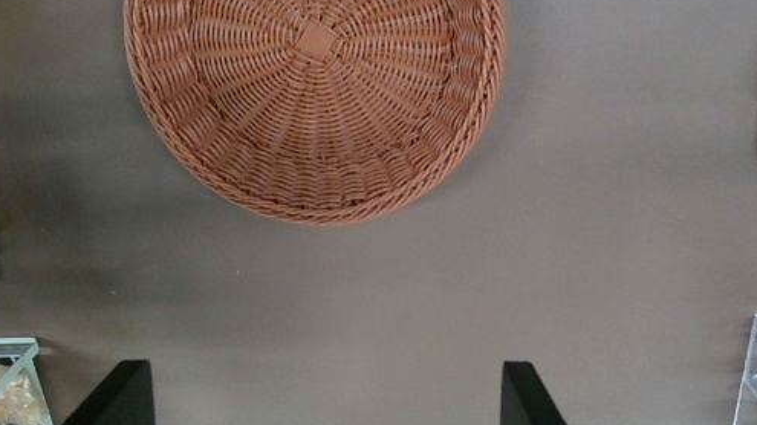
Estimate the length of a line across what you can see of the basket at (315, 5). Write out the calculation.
Actual size ≈ 29.0 cm
Edges: (126, 27), (503, 27)
Apparent size = 503 - 126 = 377 px
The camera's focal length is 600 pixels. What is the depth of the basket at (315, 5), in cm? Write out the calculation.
Distance = focal length · actual size / apparent size = 600 · 29.0 / 377 = 46.2 cm
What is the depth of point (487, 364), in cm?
60.6
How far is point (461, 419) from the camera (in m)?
0.632
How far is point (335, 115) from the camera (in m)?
0.512
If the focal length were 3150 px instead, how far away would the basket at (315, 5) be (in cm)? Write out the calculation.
Distance = focal length · actual size / apparent size = 3150 · 29.0 / 377 = 242.3 cm
